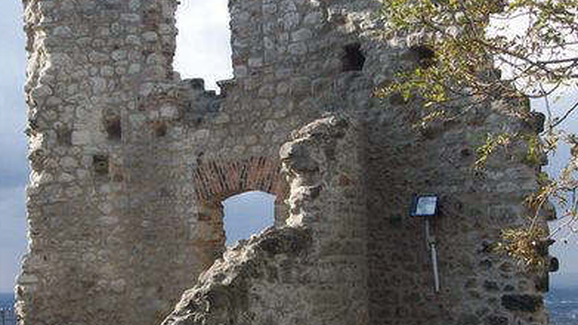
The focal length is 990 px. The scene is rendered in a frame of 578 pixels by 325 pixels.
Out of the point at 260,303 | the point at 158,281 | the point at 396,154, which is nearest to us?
the point at 260,303

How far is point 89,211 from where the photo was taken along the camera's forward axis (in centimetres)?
1160

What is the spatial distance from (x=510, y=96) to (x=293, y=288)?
240cm

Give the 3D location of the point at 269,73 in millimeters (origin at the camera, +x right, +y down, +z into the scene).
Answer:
(-207, -963, 10685)

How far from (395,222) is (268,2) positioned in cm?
292

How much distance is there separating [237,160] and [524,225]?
3488 mm

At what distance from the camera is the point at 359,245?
31.0ft

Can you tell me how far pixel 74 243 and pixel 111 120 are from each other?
1.51m

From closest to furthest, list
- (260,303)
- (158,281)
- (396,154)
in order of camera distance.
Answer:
(260,303)
(396,154)
(158,281)

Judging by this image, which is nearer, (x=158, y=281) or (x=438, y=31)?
(x=438, y=31)

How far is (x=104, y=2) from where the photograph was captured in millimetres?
11870

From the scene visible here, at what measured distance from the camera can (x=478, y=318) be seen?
29.4ft

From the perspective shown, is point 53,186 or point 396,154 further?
point 53,186

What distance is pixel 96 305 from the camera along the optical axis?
452 inches

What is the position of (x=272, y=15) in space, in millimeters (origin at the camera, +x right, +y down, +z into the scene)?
(-176, -1590, 10721)

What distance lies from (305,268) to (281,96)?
2.57 m

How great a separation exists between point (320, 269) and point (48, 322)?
165 inches

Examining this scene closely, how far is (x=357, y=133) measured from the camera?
9.46 m

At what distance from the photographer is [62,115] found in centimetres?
1176

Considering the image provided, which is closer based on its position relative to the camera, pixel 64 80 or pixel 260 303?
pixel 260 303

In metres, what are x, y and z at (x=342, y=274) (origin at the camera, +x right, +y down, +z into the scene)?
(0.48, 1.01, 9.09)

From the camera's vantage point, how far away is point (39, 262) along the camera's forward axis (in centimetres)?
1156

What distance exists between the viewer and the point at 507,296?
29.0ft
